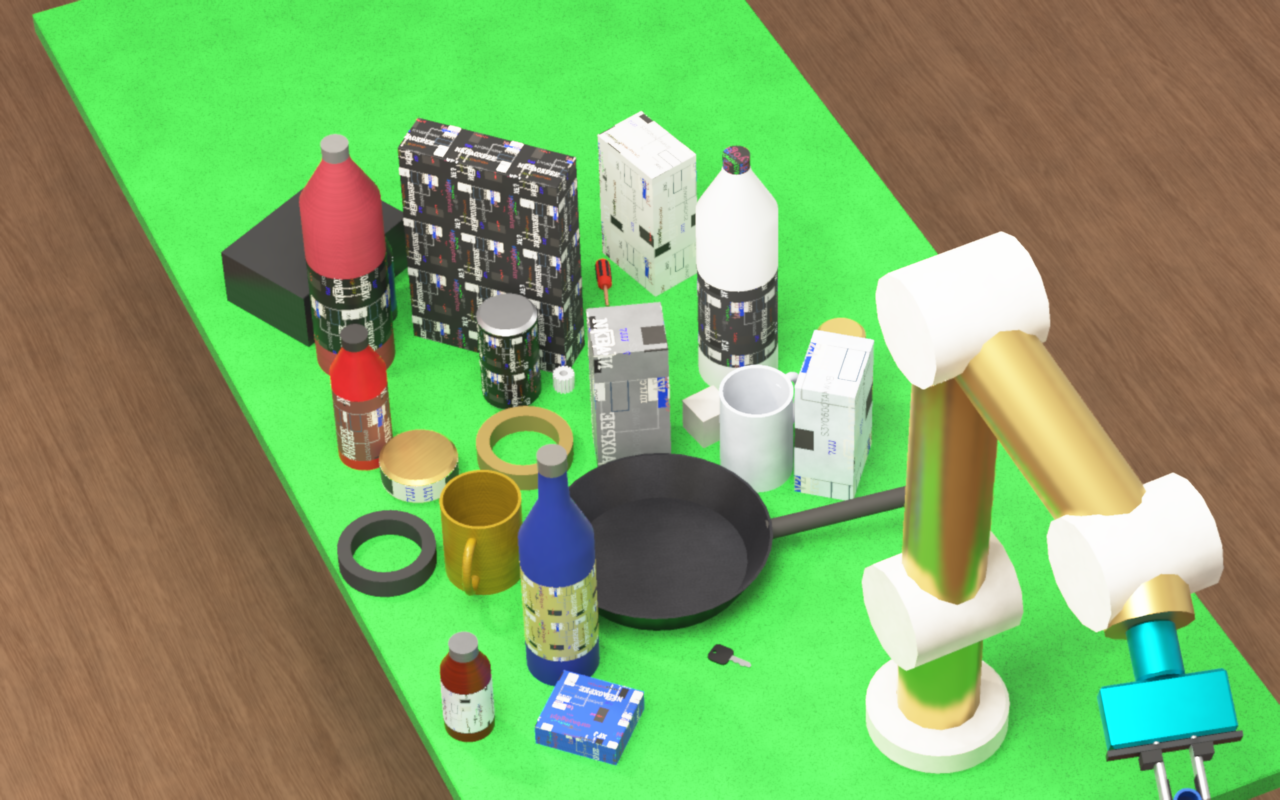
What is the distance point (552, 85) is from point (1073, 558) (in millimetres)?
1373

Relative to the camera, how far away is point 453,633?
13.525 ft

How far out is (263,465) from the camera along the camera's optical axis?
546.6cm

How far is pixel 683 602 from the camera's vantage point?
4.14m

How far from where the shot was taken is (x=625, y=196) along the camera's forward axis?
4425mm

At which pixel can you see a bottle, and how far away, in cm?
(466, 690), 396.0 cm

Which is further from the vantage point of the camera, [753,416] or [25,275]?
[25,275]

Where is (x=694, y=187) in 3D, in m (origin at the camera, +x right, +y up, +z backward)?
(0.061, 0.237, -4.414)

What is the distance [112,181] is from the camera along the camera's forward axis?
19.347 ft

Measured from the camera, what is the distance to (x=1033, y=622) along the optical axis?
4114mm

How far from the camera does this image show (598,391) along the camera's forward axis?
418.5 cm

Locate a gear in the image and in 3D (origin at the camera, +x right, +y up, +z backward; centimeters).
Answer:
[563, 379], at (-8.4, 2.3, -435.9)

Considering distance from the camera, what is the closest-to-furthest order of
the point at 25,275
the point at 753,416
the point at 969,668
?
the point at 969,668 < the point at 753,416 < the point at 25,275

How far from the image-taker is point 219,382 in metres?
5.58

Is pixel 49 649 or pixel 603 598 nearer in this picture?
pixel 603 598

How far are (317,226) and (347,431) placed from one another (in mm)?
222

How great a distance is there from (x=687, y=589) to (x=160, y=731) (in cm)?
120.3

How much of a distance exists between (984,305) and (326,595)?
6.283ft

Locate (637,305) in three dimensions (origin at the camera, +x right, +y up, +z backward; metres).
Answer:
(-0.003, 0.100, -4.200)
